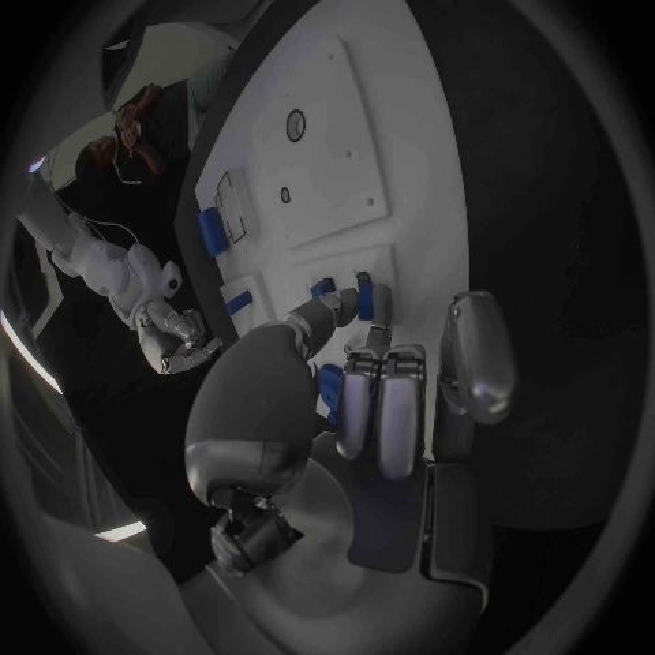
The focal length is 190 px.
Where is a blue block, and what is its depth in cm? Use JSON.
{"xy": [210, 221], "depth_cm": 22.9}
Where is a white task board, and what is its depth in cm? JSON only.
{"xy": [330, 176], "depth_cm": 11.9}
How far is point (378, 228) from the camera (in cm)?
12.5
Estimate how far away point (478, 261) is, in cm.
9.6
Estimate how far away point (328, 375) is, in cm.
22.1
